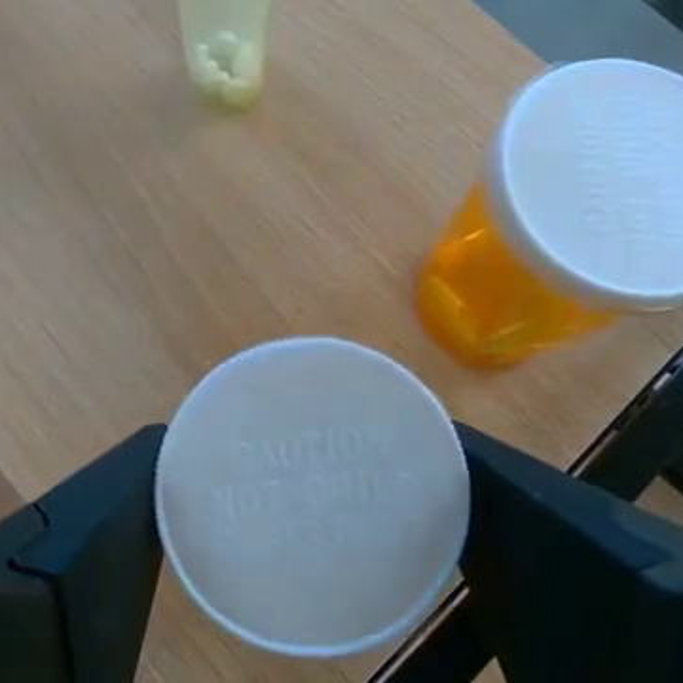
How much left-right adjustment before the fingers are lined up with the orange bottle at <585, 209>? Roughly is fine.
right: 4 centimeters

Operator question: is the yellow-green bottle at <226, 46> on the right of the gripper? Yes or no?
no

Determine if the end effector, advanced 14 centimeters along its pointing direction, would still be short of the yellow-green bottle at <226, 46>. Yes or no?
no

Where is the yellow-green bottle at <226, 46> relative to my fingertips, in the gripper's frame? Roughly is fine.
left: 2 centimeters / up: 7 centimeters / forward: 9 centimeters

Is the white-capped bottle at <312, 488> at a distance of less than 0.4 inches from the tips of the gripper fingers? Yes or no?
no

